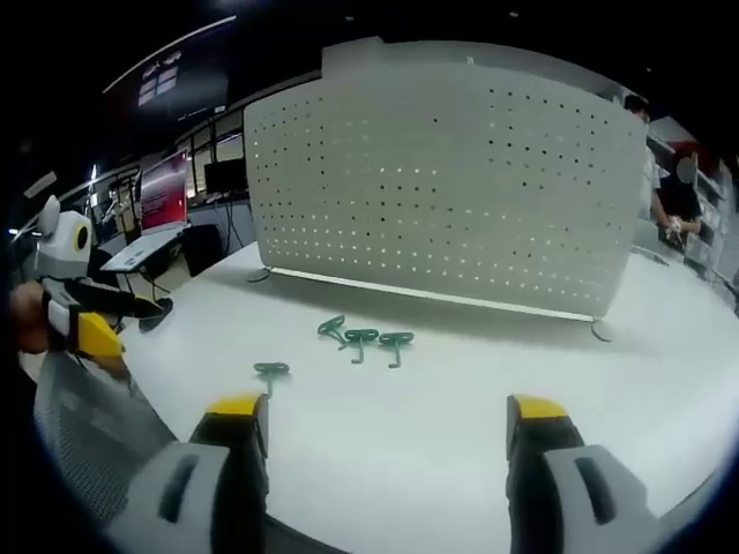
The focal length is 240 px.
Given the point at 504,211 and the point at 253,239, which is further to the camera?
the point at 253,239

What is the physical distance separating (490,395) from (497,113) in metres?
0.352

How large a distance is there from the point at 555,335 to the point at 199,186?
6.171m

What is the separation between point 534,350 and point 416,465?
0.225m

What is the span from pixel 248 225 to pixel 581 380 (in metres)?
2.491

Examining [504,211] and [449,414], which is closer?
[449,414]

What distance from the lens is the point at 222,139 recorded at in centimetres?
347.9

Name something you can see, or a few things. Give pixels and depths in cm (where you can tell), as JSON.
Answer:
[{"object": "grey mesh chair", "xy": [87, 444]}, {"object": "white perforated mounting plate", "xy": [450, 185], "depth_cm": 31.4}]

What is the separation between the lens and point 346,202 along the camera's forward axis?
14.84 inches

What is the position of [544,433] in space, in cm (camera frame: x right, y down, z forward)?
(5.6, 5.2, 5.9)

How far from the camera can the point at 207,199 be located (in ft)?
7.157

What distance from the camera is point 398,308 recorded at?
1.264ft

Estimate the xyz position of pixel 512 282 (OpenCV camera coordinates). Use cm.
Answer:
(20.2, -0.2, 35.0)

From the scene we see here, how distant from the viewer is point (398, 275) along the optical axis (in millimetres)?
411

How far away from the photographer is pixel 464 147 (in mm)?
281

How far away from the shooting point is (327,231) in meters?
0.416

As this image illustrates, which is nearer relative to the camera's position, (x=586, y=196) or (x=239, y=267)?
(x=586, y=196)

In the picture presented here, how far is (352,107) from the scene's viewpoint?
0.968 ft
